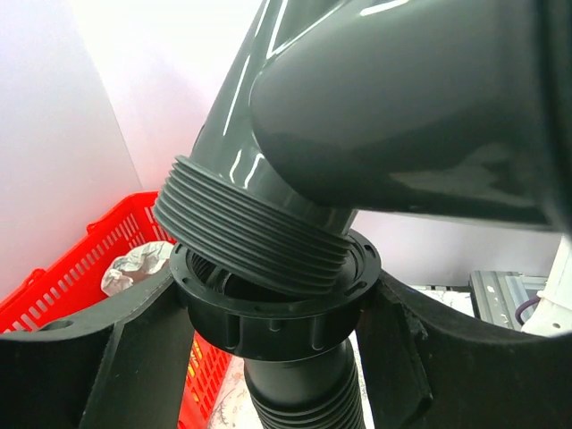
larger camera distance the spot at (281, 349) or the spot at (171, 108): spot at (171, 108)
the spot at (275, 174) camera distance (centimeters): 9
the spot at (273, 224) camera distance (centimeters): 9
